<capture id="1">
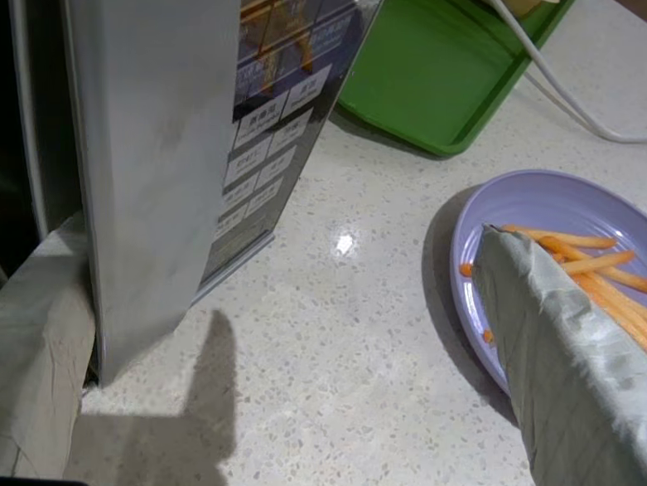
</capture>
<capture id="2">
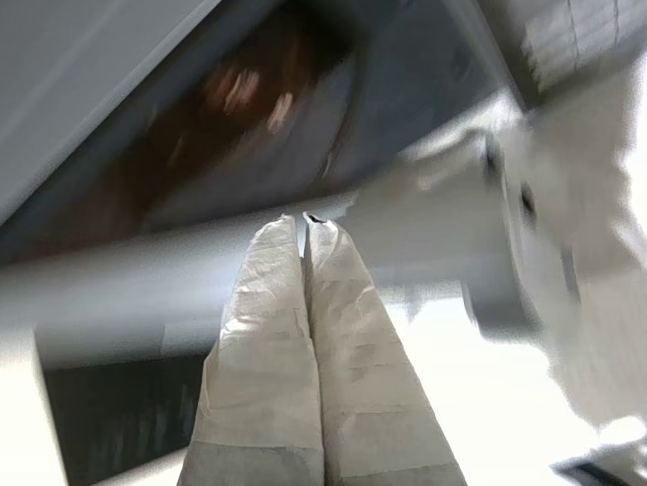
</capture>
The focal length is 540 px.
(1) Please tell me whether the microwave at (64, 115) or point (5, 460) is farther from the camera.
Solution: point (5, 460)
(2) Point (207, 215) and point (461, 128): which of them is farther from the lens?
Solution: point (207, 215)
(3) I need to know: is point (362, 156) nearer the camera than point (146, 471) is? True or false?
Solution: true
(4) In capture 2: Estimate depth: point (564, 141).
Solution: 418 millimetres
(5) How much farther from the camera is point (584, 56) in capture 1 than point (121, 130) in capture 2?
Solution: 265 millimetres
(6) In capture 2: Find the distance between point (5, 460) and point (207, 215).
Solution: 526 millimetres
